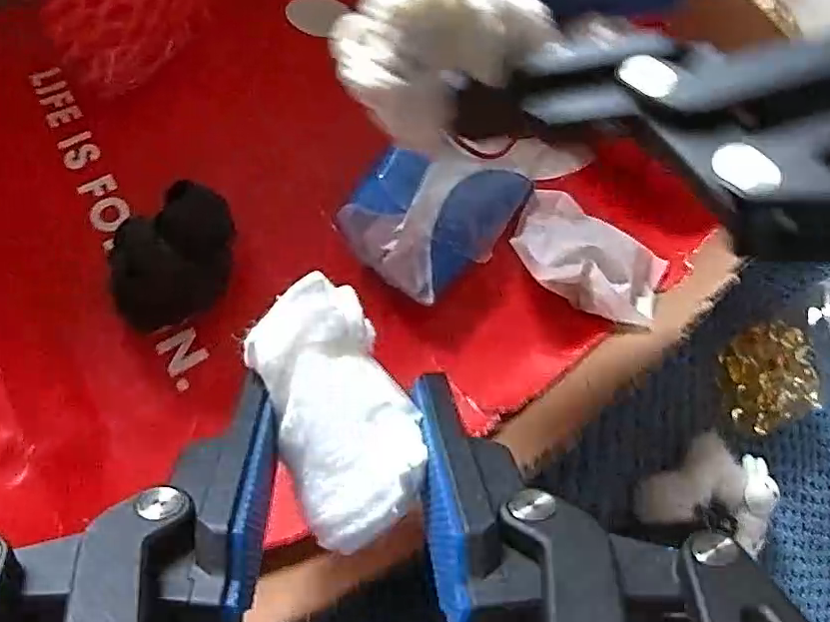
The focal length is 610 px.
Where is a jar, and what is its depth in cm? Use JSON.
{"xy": [813, 352], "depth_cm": 16.2}
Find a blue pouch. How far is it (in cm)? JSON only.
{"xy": [431, 223], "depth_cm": 18.4}
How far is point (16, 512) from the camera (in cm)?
12.3
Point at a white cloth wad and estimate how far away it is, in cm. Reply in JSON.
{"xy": [343, 422], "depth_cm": 10.6}
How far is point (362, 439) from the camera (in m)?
0.10
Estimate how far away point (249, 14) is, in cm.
25.0
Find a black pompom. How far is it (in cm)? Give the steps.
Position in the image: (172, 252)
Edge pixels: (115, 305), (231, 216)
Apparent size = √((231 − 115)² + (305 − 216)²) = 146 px
True size ≈ 4.1 cm
Depth = focal length × true size ÷ apparent size = 610 × 4.1 ÷ 146 = 17.1 cm
